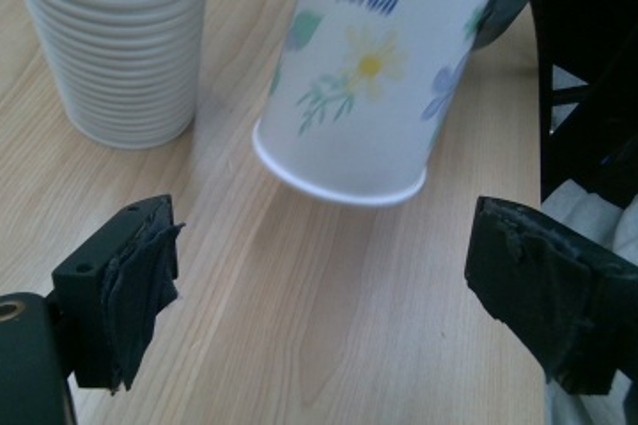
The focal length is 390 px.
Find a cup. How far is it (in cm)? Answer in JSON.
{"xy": [376, 52], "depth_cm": 10.8}
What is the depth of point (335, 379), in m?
0.183
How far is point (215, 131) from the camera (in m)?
0.228
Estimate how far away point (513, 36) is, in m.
0.358
